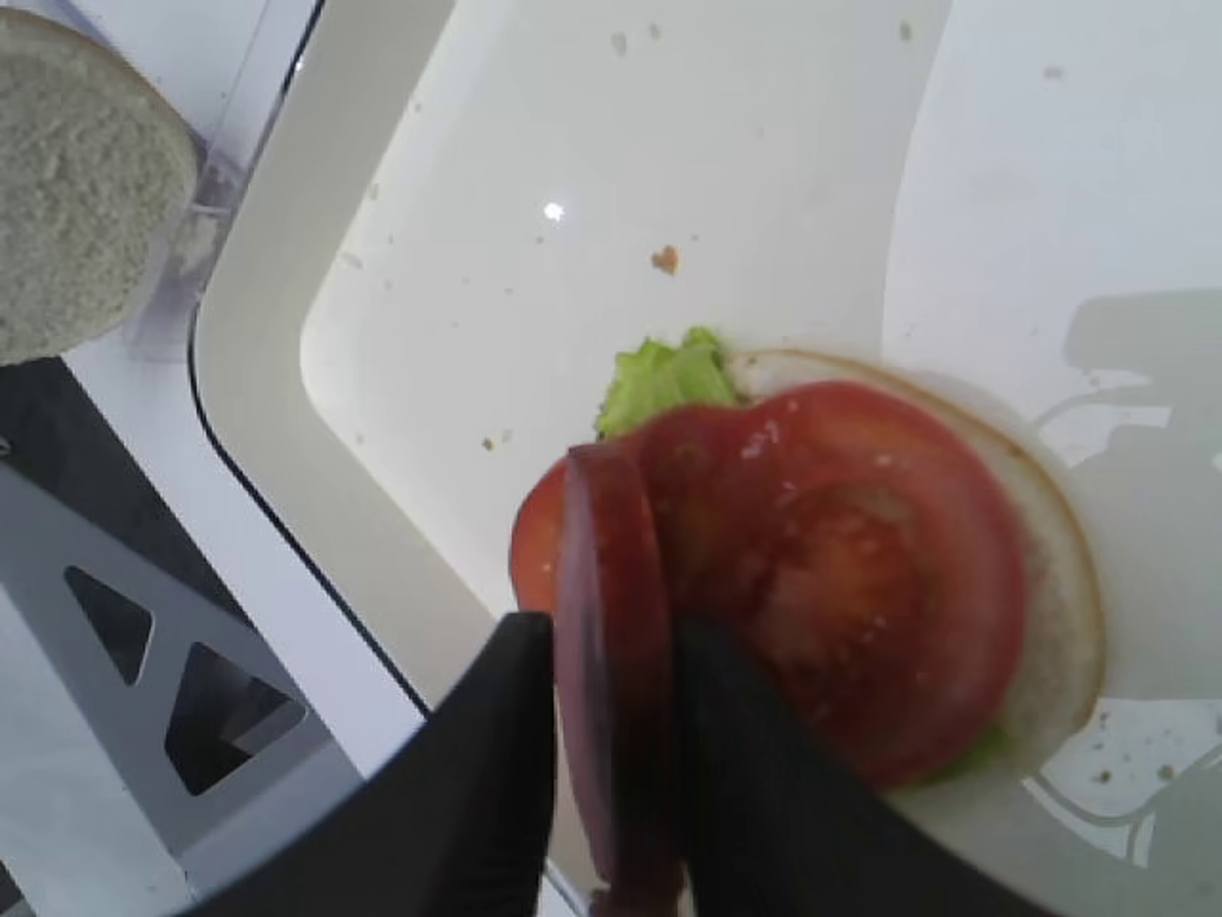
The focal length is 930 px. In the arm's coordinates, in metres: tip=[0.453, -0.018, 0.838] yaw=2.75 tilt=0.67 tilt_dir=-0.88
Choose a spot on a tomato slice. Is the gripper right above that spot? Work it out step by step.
Tomato slice: at (829, 520)
Spot straight below the gripper: (741, 622)
Gap right in the image ≈ 0.014 m
Gap up in the image ≈ 0.019 m
Image right, in the arm's axes = (cos(yaw), sin(yaw)) = (cos(2.75), sin(2.75)) = (-0.924, 0.382)
Image up, in the arm's axes = (-sin(yaw), cos(yaw)) = (-0.382, -0.924)
Move = gap right × image right + gap up × image up = 0.014 × (-0.924, 0.382) + 0.019 × (-0.382, -0.924) = (-0.020, -0.012) m
New position = tip + move = (0.453, -0.018) + (-0.020, -0.012) = (0.433, -0.030) m
Length of the move = √((-0.020)² + (-0.012)²) = 0.023 m
Lined up (within 0.02 m)? 0.023 ≥ 0.02, so no
